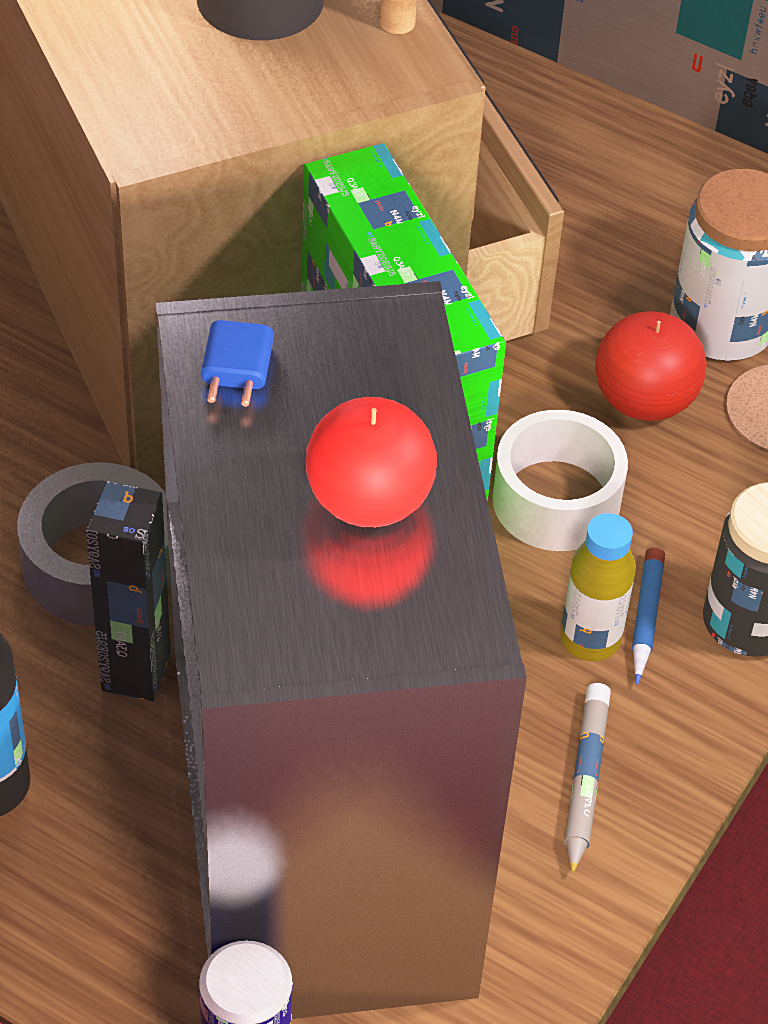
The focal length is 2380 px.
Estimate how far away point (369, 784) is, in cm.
128.3
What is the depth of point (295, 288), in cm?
165.7
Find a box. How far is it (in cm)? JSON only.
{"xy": [129, 590], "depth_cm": 153.4}
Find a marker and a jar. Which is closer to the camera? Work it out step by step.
Marker: at (587, 772), depth ≈ 158.9 cm
Jar: at (726, 266), depth ≈ 176.6 cm
Depths: 158.9 < 176.6
Closer: marker
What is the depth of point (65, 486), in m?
1.69
